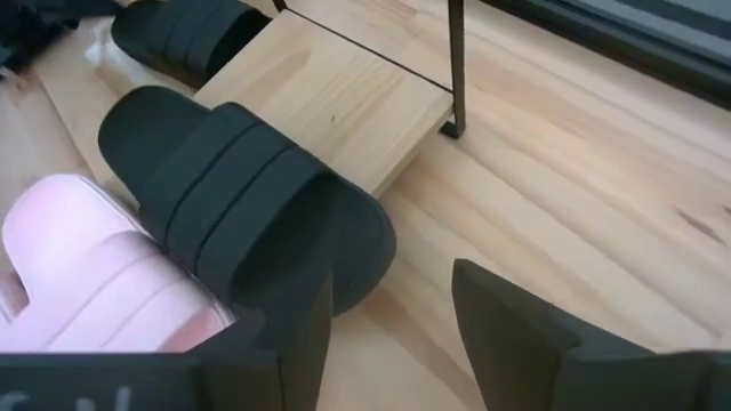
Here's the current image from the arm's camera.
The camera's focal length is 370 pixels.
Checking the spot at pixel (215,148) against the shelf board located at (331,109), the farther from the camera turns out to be the shelf board located at (331,109).
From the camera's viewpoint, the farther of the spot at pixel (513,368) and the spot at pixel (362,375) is the spot at pixel (362,375).
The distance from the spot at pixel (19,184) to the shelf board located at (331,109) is 40.1 cm.
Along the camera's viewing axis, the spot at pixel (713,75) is 24.3 cm out.
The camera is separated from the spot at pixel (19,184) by 41.9 cm.
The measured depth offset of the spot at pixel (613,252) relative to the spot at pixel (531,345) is 16.5 cm.
